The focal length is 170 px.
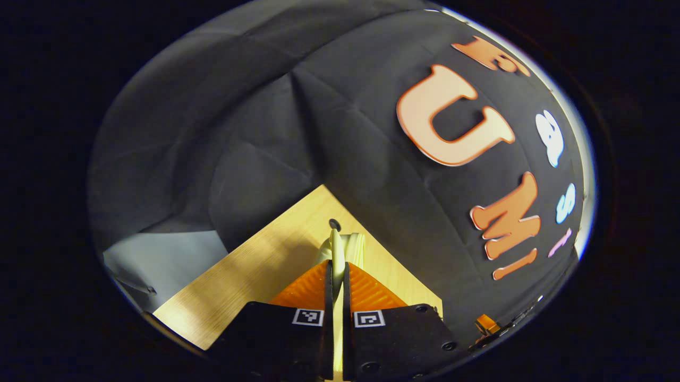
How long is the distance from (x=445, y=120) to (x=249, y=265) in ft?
2.090

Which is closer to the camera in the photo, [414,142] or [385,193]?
[414,142]

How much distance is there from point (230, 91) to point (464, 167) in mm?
777

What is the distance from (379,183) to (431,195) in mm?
187

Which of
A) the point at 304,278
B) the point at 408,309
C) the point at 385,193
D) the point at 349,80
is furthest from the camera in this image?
the point at 385,193

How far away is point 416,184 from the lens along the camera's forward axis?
0.519m

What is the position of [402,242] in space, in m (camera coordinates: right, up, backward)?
(0.262, -0.229, -0.661)

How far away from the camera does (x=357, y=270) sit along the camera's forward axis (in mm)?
120

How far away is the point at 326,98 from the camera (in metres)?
0.472

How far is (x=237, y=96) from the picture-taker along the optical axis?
39.8 cm

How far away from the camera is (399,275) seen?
0.707 m

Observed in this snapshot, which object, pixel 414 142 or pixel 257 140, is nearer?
pixel 414 142

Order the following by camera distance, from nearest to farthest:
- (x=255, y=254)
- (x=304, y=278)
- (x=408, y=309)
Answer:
(x=408, y=309) < (x=304, y=278) < (x=255, y=254)

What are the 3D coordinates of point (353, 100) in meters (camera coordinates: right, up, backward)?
(0.040, 0.332, -0.450)

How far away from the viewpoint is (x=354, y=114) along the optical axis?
47.5 cm

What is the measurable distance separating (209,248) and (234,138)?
854 mm

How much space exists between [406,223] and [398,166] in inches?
10.16

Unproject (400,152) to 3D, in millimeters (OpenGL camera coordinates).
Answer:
(183, 148, -484)

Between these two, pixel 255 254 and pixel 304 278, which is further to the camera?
pixel 255 254

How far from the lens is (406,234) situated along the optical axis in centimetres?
63.5

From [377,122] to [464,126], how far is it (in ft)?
0.886

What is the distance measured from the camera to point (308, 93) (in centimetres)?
47.8

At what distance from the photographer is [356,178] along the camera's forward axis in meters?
0.604
